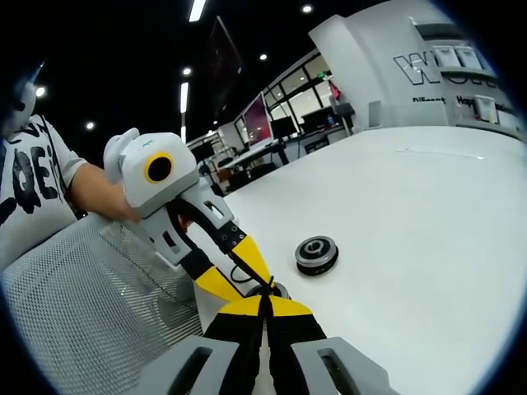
Query: For the small metal wheel @ <317, 253>, is its width over 1.1 inches? (Y/N)
Result: Y.
